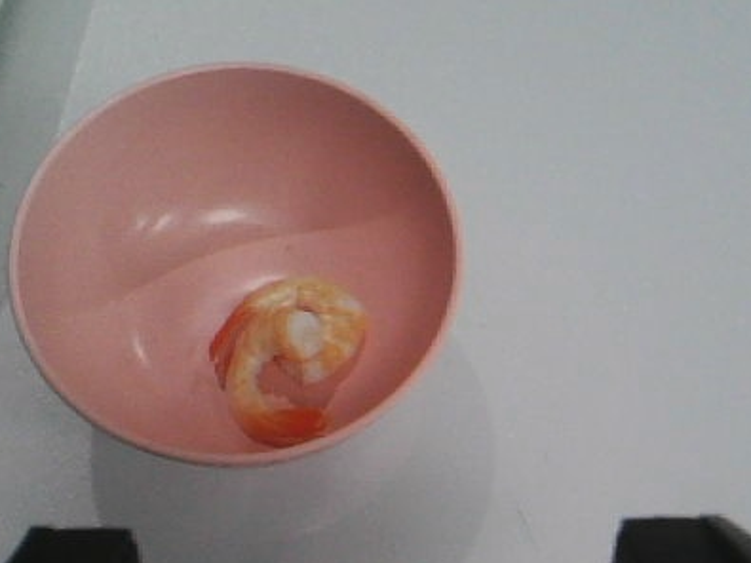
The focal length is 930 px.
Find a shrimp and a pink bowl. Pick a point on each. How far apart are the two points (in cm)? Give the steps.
Shrimp: at (303, 324), depth ≈ 30.6 cm
Pink bowl: at (215, 181), depth ≈ 33.1 cm
Difference across the image ≈ 6.0 cm
Depth difference = 33.1 − 30.6 = 2.5 cm
Straight-line distance = √(difference across the image² + depth difference²) = √(6.0² + 2.5²) = 6.5 cm
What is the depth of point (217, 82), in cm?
30.9
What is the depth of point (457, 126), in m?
0.375
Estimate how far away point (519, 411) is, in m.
0.330
